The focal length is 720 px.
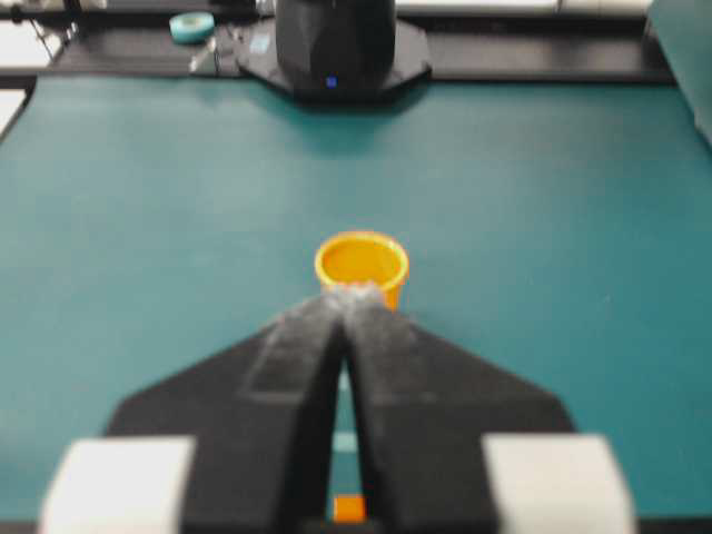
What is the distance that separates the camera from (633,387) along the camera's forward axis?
42.7 centimetres

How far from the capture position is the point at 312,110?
697mm

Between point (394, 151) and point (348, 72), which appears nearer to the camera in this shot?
point (394, 151)

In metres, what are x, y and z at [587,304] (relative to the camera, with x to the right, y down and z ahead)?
(0.159, 0.018, 0.487)

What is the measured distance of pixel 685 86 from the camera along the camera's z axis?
2.389ft

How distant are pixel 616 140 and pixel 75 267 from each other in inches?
19.24

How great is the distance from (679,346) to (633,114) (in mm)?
347

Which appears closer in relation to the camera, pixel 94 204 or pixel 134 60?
pixel 94 204

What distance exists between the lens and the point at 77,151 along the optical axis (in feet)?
2.015

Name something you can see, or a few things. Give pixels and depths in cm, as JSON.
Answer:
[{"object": "block", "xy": [349, 510], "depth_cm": 34.1}]

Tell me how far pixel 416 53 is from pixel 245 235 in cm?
32.5

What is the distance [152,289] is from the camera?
18.82 inches

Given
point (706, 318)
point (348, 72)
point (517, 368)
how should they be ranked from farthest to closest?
1. point (348, 72)
2. point (706, 318)
3. point (517, 368)

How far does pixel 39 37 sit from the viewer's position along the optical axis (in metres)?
0.773

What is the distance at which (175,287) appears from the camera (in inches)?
18.94

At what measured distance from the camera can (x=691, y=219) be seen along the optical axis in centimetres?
57.6

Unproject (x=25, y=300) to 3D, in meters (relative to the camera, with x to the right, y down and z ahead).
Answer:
(-0.209, 0.015, 0.464)

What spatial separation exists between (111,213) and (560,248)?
0.338 metres
